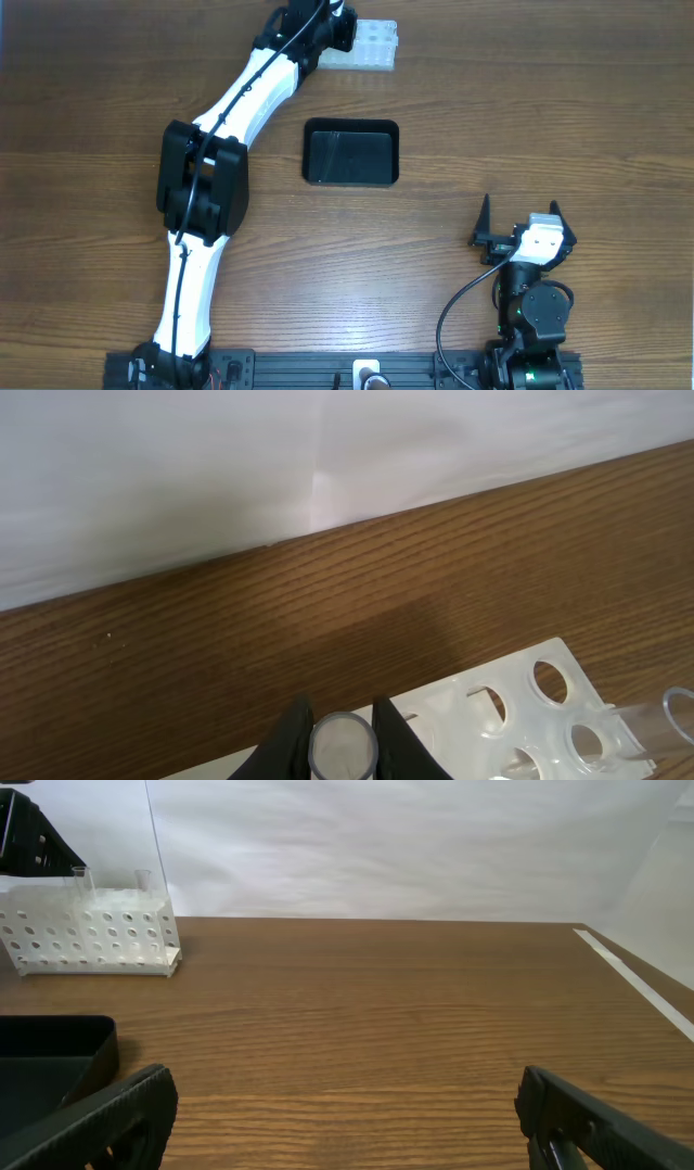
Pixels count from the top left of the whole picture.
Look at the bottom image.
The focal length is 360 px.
Query: If we only count the gripper's forward direction, how far is the tray at (54, 1050) from the fingertips?
A) 0.17 m B) 0.09 m C) 0.34 m
Result: A
Query: Does the rack at (93, 940) lie closer than 0.7 m to the tips of the claw?
A) Yes B) No
Result: A
Query: Is the tray at (54, 1050) positioned to the left or right of the gripper in this frame?
A) left B) right
Result: A
